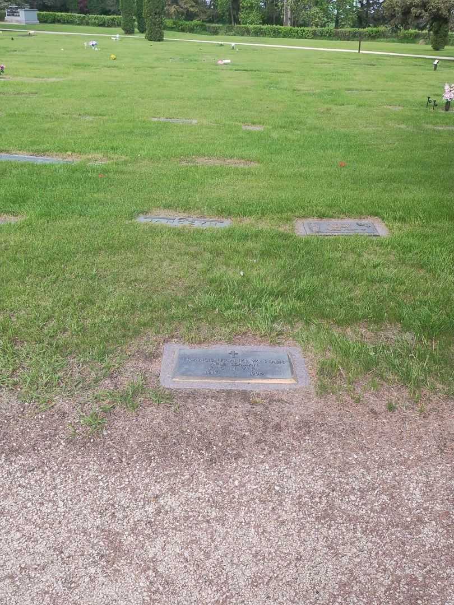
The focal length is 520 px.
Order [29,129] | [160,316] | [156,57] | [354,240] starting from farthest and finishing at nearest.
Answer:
1. [156,57]
2. [29,129]
3. [354,240]
4. [160,316]

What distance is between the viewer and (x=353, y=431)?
2.69 m

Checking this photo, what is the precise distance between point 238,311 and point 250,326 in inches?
8.0

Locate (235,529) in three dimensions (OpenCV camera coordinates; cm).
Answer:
(4, 93, 213)

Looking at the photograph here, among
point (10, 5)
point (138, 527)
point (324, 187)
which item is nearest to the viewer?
point (138, 527)

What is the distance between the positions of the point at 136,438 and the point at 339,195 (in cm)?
452

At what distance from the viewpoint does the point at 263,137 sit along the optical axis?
9.37 metres

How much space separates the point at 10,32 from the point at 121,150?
40.1 meters

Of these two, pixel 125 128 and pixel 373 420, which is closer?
pixel 373 420

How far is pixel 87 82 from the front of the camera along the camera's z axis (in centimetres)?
1620

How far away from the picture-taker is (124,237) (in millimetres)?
4875

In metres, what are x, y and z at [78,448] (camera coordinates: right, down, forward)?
(-0.72, 0.72, 2.54)

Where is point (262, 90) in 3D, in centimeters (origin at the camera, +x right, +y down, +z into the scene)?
(108, -644, 1576)

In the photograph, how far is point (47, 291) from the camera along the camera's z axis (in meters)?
3.91

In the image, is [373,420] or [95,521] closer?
[95,521]

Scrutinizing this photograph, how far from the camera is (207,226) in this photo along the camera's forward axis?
5.30 meters

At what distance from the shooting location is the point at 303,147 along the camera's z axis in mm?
8750

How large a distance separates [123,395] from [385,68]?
2589 centimetres

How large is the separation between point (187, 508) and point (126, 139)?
7.75m

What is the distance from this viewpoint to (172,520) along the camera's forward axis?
2168 mm

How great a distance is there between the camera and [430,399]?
9.65 feet

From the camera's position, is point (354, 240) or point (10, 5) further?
point (10, 5)

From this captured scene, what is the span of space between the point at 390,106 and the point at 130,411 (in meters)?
12.9
